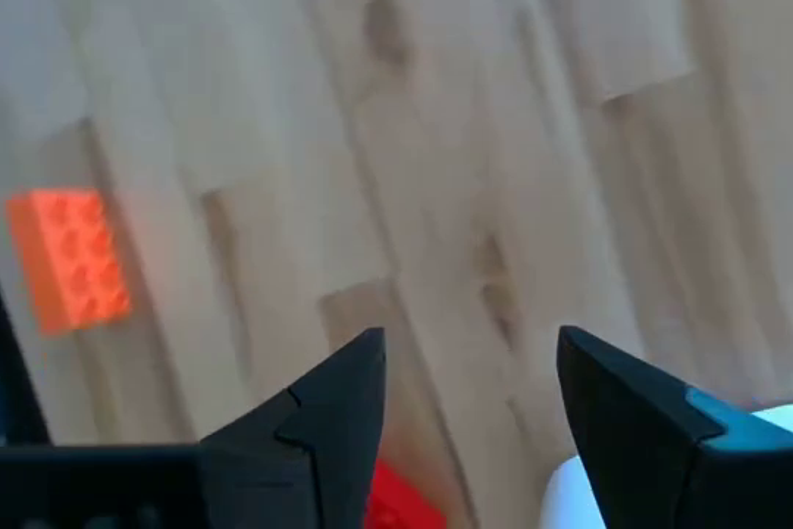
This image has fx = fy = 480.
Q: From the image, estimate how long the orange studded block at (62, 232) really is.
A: roughly 63 mm
